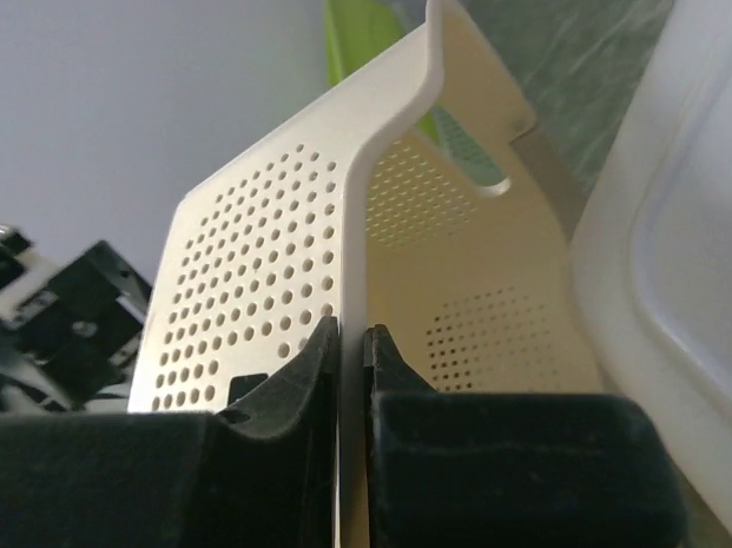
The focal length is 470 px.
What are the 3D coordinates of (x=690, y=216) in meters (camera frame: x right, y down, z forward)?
(0.084, -0.015, 0.116)

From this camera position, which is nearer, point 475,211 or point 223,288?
point 223,288

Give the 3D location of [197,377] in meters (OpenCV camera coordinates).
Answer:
(-0.070, 0.043, 0.194)

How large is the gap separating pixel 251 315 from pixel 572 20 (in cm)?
36.2

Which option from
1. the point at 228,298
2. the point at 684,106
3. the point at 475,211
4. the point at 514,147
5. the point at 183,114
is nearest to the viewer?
the point at 684,106

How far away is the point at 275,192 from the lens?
20.4 cm

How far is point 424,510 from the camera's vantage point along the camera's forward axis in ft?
0.12

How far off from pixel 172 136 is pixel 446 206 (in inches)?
21.96

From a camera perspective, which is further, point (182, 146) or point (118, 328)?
point (182, 146)

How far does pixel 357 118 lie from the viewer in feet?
0.59

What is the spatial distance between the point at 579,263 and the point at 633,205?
29 millimetres

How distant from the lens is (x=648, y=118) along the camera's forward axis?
129 mm

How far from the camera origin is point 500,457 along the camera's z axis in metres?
0.03

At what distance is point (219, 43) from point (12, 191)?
384mm

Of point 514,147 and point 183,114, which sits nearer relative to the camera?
point 514,147

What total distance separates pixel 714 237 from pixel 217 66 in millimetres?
681

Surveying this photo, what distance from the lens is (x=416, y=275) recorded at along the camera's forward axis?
312 millimetres

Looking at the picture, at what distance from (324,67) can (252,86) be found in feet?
0.36

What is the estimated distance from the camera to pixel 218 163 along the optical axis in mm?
743

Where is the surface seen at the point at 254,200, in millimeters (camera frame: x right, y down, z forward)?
(-51, -33, 213)

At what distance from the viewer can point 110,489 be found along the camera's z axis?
0.100 feet

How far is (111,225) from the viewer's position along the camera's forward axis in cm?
76.8

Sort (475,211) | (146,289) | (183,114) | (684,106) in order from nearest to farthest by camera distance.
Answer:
(684,106), (475,211), (146,289), (183,114)
